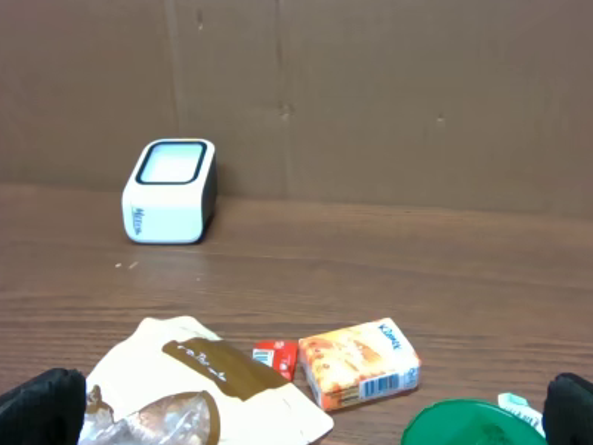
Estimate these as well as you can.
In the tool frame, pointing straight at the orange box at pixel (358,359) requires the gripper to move down.
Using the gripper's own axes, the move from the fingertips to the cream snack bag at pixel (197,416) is 7.0 centimetres to the left, 14.9 centimetres down and 13.4 centimetres forward.
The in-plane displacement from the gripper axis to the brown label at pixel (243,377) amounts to 4.9 centimetres to the left and 15.5 centimetres down.
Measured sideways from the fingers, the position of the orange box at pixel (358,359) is 2.8 centimetres to the right.
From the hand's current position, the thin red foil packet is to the left.
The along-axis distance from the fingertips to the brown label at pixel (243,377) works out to 17.2 centimetres.
